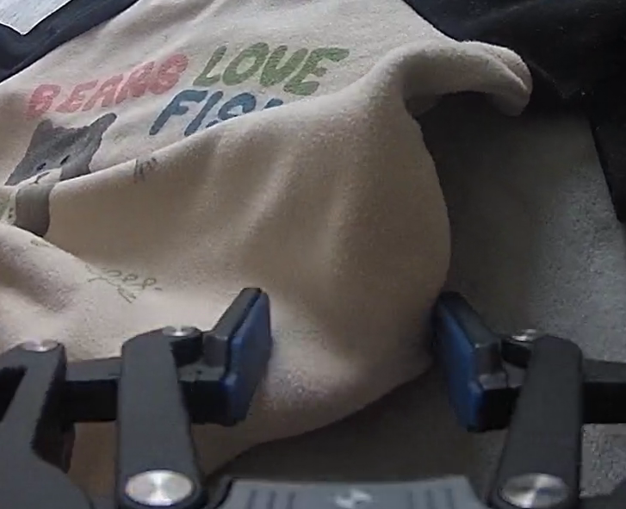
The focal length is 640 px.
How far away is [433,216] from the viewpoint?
0.141 m

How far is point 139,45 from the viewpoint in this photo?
13.50 inches

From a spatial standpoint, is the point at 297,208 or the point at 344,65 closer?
the point at 297,208

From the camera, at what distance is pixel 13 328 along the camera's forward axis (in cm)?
16.7

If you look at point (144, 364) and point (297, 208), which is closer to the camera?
point (144, 364)

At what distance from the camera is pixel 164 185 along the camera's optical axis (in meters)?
0.182

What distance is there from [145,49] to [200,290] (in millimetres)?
224

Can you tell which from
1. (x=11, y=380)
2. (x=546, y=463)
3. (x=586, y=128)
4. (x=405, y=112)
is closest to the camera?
(x=546, y=463)

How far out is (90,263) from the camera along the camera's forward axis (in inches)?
7.57

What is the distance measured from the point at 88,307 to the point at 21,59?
0.309 meters

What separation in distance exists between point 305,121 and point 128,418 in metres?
0.097

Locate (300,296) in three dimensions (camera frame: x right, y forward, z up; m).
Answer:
(-0.003, 0.147, -0.010)

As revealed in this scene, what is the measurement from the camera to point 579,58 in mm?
180

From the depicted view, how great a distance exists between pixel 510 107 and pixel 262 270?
0.085 m

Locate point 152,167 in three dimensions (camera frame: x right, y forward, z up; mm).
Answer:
(-48, 185, 25)

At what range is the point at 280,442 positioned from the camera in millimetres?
154

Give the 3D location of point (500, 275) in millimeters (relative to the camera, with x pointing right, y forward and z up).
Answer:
(51, 170, -6)

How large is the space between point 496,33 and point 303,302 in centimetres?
12.3

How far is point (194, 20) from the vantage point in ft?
1.080

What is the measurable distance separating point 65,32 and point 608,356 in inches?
14.62

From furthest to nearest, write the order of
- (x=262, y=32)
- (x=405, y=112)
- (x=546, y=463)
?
(x=262, y=32)
(x=405, y=112)
(x=546, y=463)

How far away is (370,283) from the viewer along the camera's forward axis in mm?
140

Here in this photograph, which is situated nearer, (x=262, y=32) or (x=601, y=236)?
(x=601, y=236)
